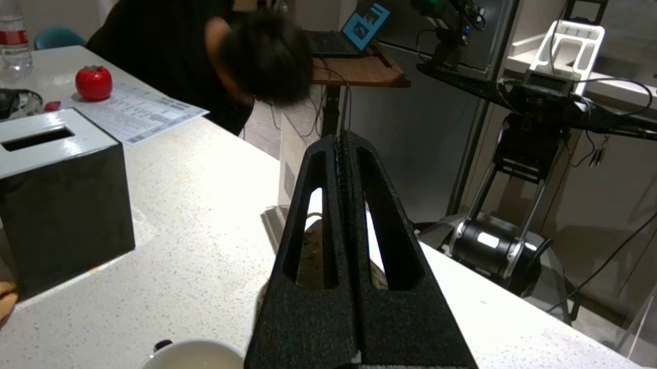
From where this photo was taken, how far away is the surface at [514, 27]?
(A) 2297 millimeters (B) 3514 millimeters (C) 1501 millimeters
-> (C) 1501 millimeters
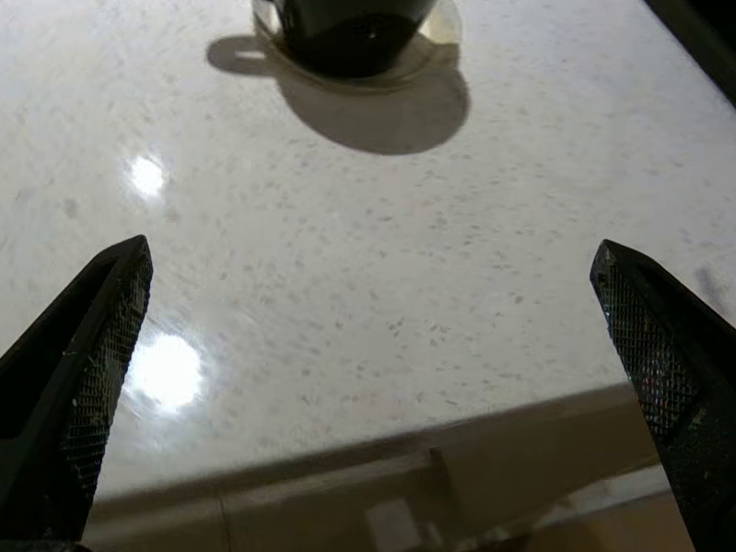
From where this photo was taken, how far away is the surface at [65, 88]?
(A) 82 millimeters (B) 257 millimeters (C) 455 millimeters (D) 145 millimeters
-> (B) 257 millimeters
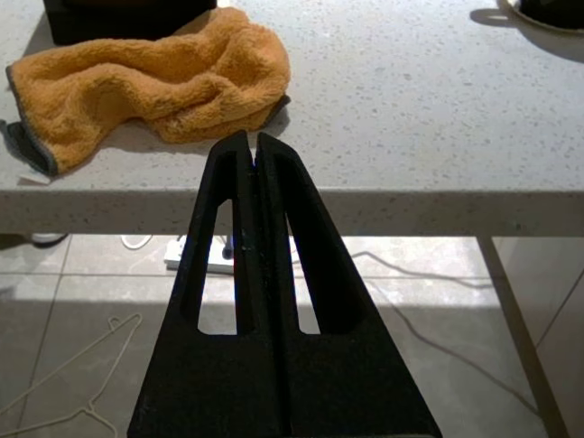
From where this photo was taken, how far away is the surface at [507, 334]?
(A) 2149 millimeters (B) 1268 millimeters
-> (B) 1268 millimeters
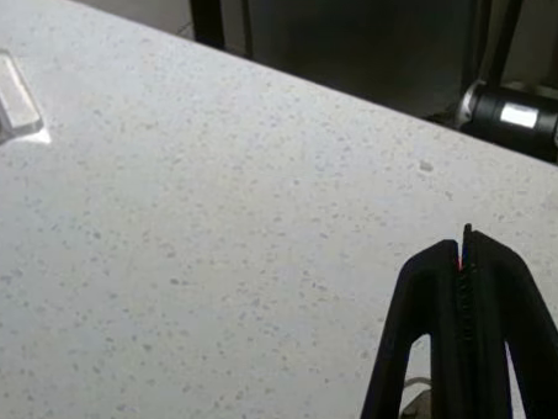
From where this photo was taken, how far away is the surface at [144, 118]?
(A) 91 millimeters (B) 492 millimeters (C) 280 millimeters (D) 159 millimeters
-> (B) 492 millimeters
